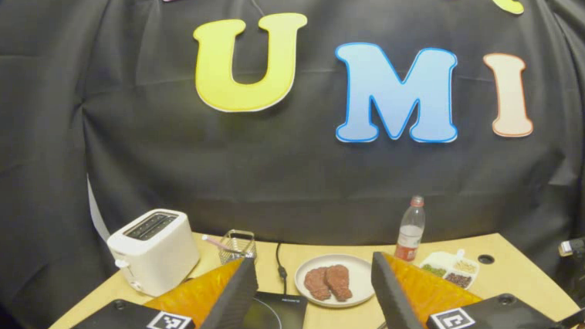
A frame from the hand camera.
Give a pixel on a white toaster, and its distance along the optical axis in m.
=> (x=152, y=250), 0.45 m
